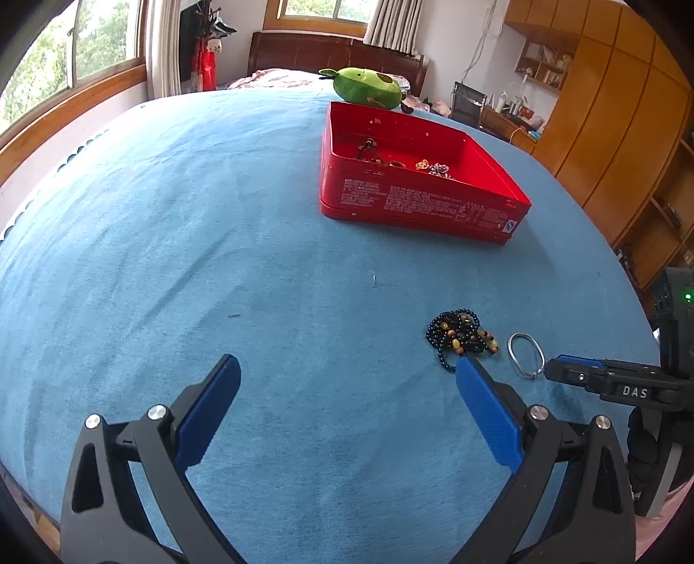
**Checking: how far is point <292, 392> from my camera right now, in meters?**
0.159

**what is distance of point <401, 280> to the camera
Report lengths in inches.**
9.2

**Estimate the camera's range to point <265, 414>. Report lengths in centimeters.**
14.6

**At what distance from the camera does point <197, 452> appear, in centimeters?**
6.3

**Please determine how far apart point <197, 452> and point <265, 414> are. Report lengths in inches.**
3.4

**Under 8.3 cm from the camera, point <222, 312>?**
No

